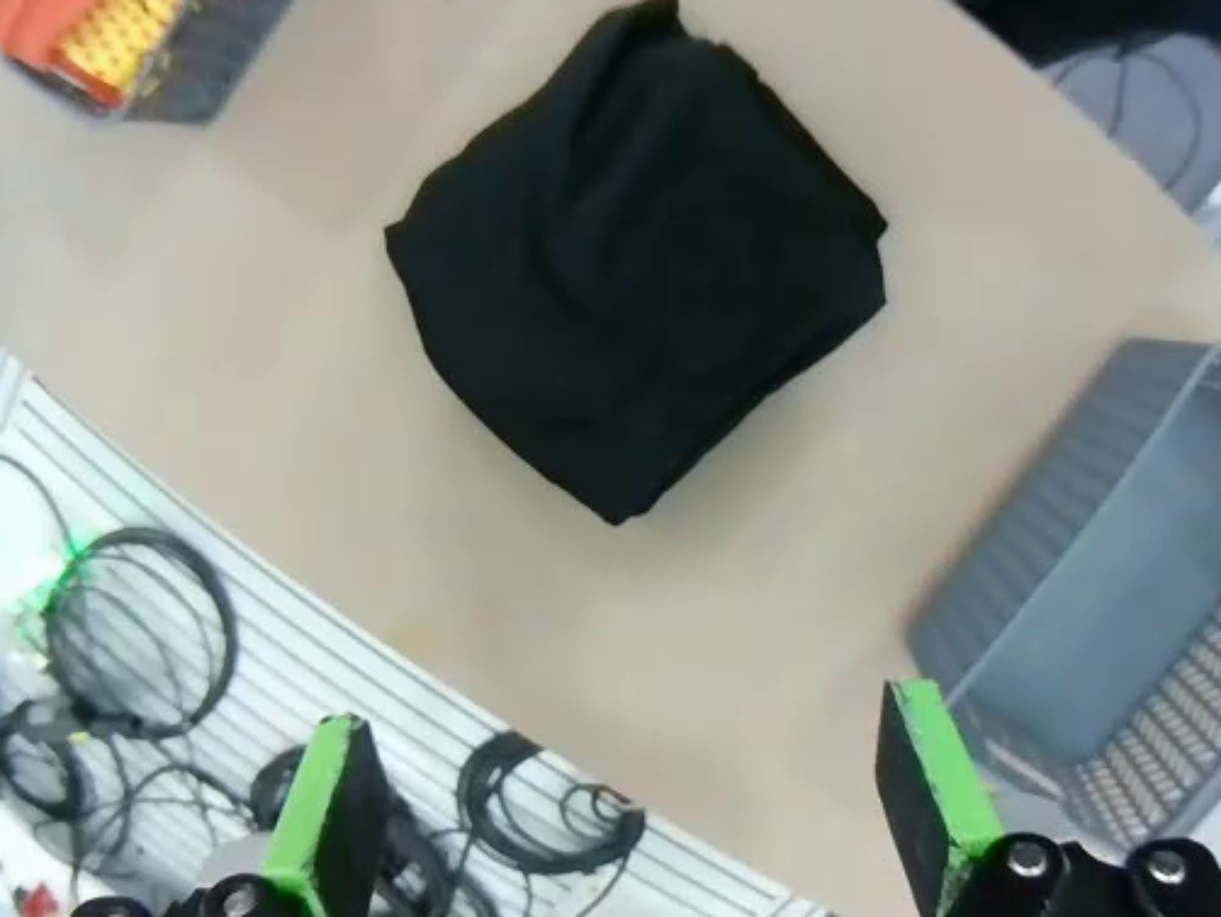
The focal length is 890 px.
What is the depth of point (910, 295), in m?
0.553
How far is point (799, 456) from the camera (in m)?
0.584
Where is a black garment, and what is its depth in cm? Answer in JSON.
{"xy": [645, 246], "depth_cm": 48.3}
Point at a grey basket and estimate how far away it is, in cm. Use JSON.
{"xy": [1124, 631], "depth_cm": 60.7}
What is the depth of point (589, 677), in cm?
63.2
